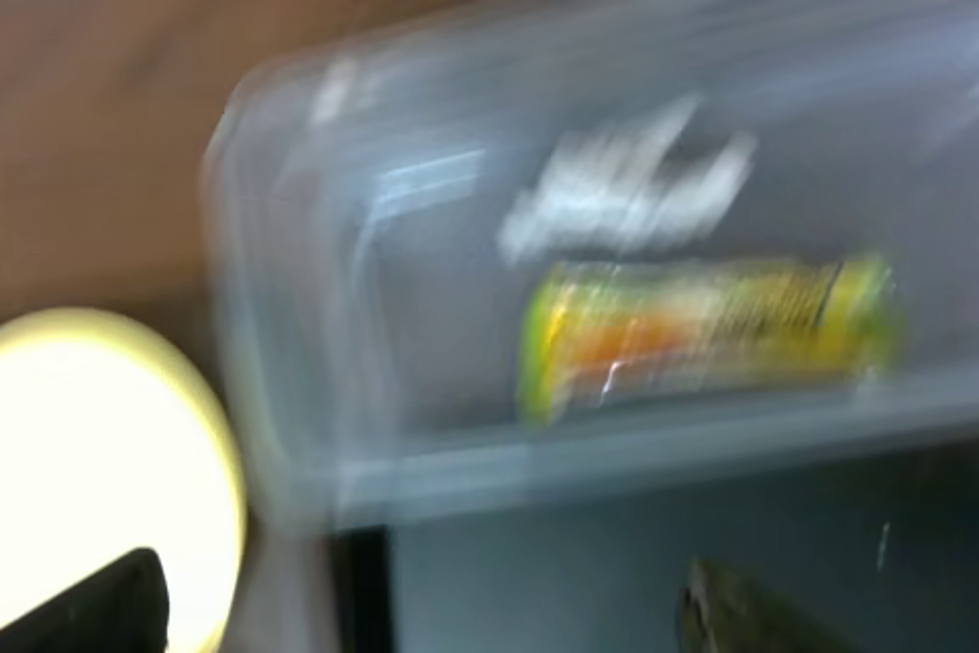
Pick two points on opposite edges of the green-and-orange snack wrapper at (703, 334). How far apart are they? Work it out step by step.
True size ≈ 5.1 cm
Endpoints: (693, 261), (711, 389)
Size in pixels = √((711 − 693)² + (389 − 261)²) = 129 px
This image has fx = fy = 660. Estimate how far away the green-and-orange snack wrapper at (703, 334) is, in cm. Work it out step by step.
Depth = focal length × true size / size in pixels = 660 × 5.1 / 129 = 26.1 cm
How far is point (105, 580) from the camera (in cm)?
8.0
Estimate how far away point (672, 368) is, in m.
0.25
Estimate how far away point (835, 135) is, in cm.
25.8
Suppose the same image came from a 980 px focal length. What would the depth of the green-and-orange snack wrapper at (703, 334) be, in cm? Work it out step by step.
Depth = focal length × true size / size in pixels = 980 × 5.1 / 129 = 38.7 cm
